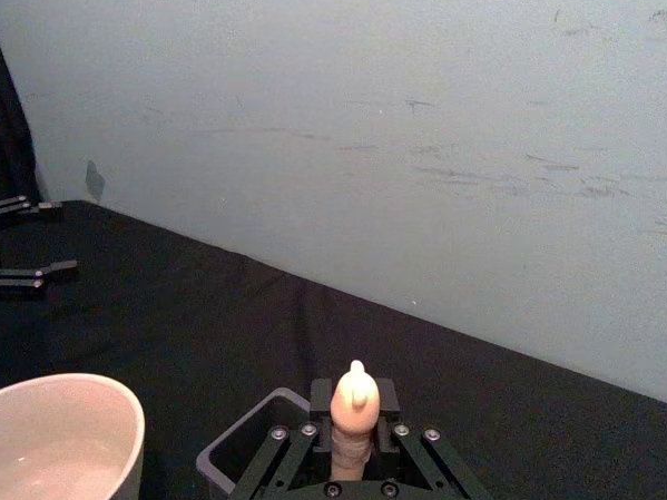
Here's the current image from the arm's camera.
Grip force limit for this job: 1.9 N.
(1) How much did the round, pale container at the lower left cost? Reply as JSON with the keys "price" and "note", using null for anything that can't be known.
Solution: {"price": null, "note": "The photo can't show what the container cost."}
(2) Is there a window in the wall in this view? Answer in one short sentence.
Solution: No, there is no window in the part of the wall that can be seen.
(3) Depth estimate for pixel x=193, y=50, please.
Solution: ~52.7 centimeters
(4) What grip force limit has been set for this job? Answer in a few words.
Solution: 1.9 N
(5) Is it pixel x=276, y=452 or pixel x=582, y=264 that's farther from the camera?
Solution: Pixel x=582, y=264
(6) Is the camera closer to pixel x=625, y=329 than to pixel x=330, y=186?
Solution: Yes
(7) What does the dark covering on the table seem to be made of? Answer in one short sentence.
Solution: It seems to be made of fabric.
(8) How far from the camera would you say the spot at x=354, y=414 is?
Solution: ~13.6 centimeters
